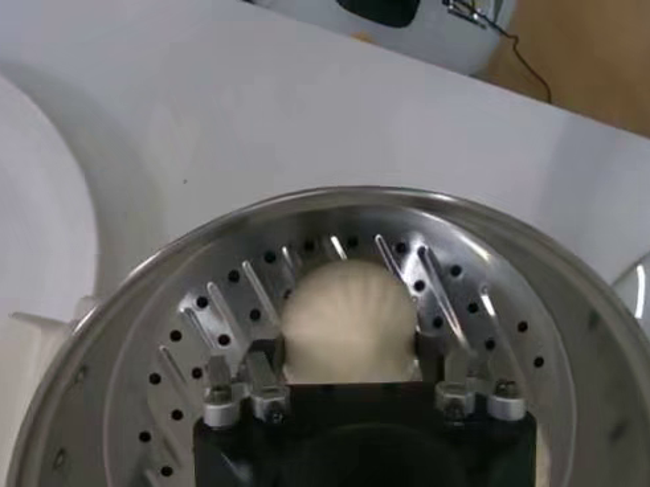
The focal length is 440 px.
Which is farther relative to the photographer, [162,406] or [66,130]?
[66,130]

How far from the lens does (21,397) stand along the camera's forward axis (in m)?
0.20

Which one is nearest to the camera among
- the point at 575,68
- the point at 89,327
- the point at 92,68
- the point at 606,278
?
the point at 89,327

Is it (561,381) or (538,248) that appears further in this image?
(561,381)

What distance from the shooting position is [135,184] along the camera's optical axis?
1.251 ft

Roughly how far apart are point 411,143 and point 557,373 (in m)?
0.22

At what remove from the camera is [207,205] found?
1.266ft

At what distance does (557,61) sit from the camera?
1.04m

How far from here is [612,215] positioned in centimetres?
40.4

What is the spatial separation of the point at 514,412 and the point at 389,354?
0.08m

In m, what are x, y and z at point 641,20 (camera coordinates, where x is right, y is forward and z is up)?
(0.779, 1.045, 0.549)

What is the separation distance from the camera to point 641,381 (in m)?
0.21

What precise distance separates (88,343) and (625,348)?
0.25m

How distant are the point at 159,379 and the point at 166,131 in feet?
0.71

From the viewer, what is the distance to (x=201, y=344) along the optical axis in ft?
0.82

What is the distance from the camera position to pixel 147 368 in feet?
0.81

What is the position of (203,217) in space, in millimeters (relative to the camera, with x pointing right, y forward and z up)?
(-106, 387, 23)

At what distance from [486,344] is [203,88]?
0.30 meters

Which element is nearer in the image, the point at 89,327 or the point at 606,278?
the point at 89,327

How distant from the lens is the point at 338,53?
0.38 meters

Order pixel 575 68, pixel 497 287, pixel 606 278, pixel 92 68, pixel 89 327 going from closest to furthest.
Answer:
pixel 89 327
pixel 497 287
pixel 92 68
pixel 606 278
pixel 575 68

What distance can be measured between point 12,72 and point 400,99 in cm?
32.4

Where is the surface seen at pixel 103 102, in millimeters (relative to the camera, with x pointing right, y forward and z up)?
(-186, 373, 118)
